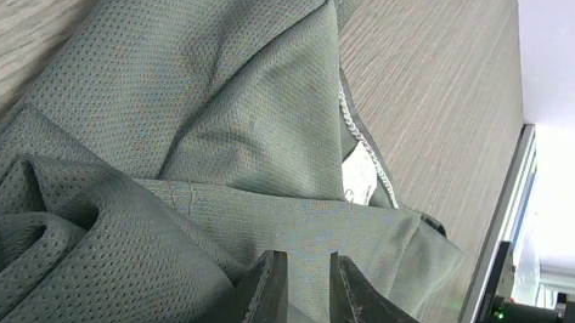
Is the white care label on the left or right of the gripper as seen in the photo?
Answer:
right
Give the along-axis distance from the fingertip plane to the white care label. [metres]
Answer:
0.068 m
